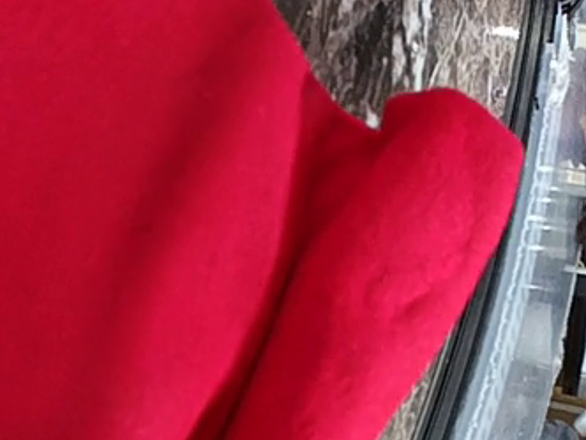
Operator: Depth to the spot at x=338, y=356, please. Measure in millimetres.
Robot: Approx. 74 millimetres.
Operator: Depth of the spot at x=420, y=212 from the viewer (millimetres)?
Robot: Approx. 78 millimetres.
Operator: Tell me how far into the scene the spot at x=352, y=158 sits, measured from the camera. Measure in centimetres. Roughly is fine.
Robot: Approx. 8 centimetres.
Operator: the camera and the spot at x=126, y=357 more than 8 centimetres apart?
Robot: No.
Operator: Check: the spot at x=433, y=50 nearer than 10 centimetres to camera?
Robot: No.
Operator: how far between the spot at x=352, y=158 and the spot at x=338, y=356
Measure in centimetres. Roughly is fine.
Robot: Approx. 3 centimetres.
